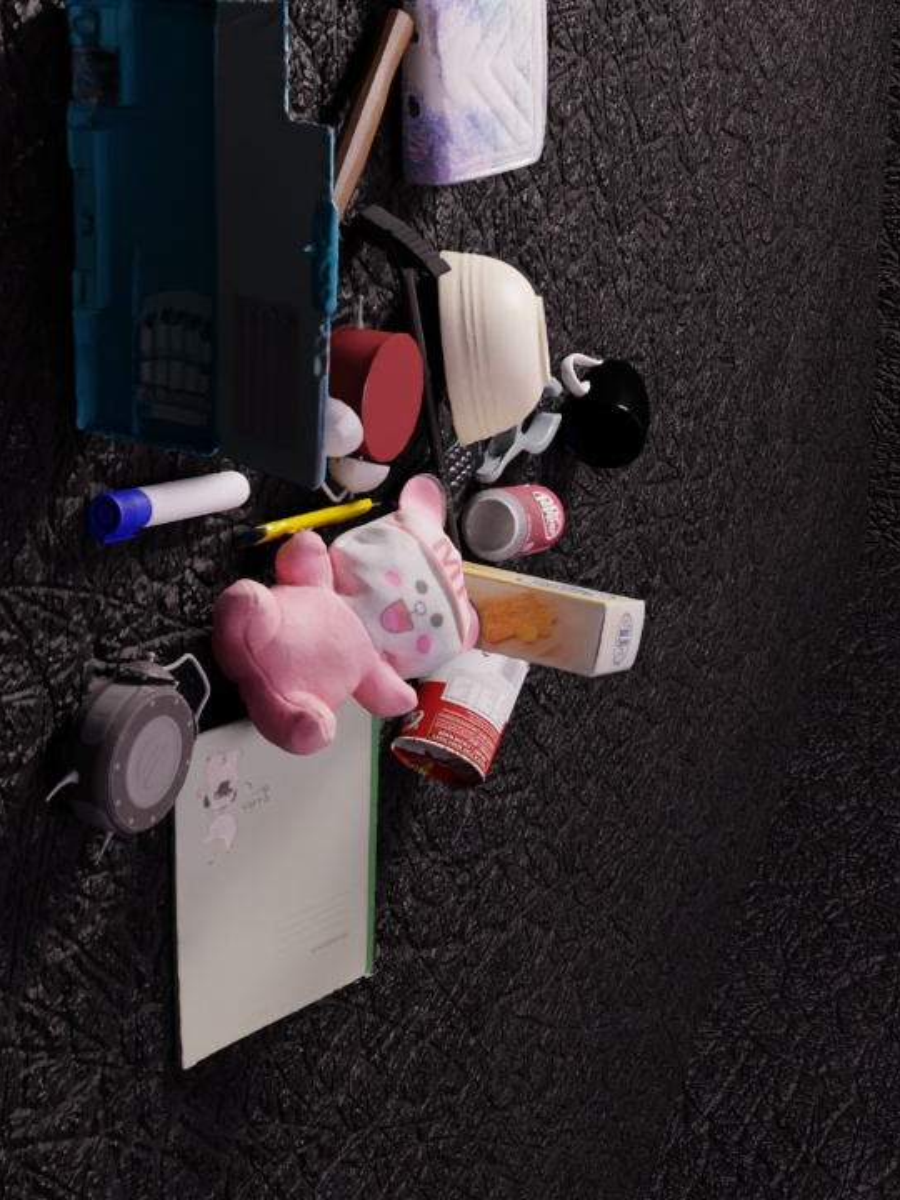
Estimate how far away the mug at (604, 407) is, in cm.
154.8
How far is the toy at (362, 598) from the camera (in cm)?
105.0
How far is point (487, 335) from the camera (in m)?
1.158
